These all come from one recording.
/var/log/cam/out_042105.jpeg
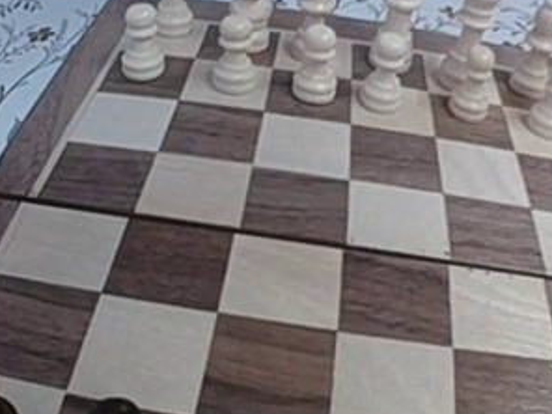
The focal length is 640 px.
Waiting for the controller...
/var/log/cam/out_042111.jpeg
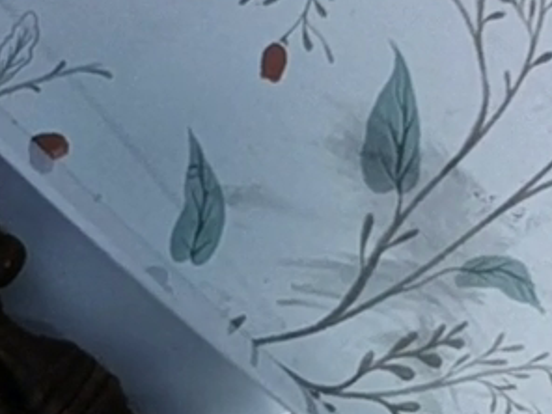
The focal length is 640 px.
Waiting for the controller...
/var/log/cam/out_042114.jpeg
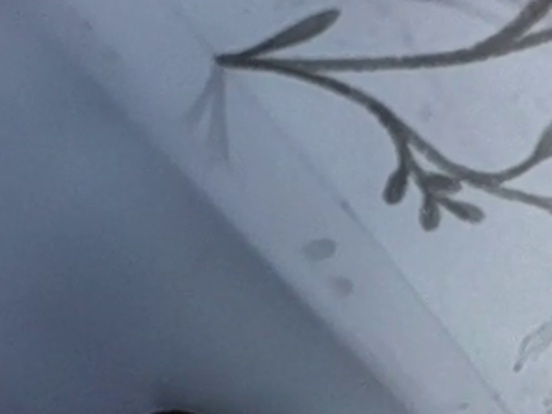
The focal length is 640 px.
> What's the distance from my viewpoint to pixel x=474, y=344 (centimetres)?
8.2 cm
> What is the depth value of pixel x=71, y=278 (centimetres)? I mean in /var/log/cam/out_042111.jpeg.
12.4 cm
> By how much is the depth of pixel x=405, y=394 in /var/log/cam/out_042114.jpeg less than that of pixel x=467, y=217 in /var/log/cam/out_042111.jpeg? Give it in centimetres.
5.9 cm
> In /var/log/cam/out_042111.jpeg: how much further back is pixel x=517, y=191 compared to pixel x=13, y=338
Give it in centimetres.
3.2 cm
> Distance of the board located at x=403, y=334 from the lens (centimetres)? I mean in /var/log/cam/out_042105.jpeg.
15.9 cm
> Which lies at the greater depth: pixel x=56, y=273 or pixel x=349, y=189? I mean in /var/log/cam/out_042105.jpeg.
pixel x=349, y=189
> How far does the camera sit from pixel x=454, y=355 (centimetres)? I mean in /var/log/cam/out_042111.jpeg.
14.3 cm
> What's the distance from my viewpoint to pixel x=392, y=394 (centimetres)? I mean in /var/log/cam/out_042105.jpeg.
14.6 cm
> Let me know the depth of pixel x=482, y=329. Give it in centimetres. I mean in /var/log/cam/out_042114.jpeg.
8.1 cm
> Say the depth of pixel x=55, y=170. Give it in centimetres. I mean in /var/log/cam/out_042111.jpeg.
12.3 cm
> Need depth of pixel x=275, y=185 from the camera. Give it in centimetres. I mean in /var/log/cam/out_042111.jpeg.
13.2 cm
